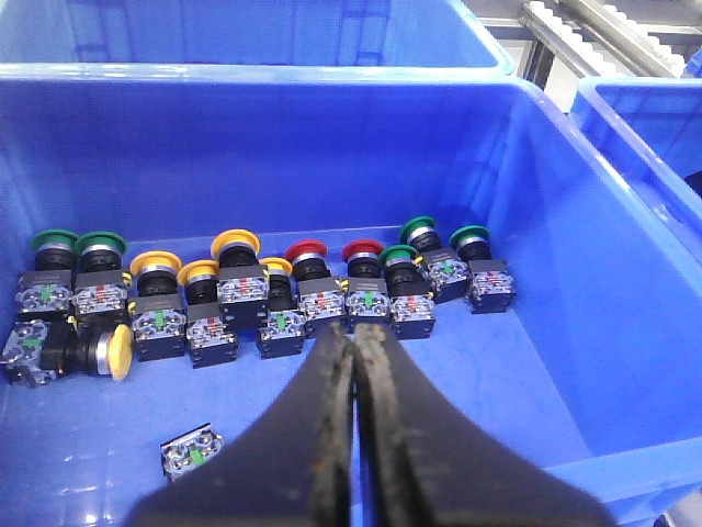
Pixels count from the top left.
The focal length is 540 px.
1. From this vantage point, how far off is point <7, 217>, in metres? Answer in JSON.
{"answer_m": 0.393}
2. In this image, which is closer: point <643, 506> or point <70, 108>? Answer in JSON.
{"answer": "point <643, 506>"}
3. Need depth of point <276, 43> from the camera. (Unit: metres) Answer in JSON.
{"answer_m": 0.706}
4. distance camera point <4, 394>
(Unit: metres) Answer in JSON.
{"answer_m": 0.361}
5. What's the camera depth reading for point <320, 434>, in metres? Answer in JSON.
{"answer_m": 0.070}
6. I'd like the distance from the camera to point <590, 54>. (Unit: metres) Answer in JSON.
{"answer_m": 0.958}
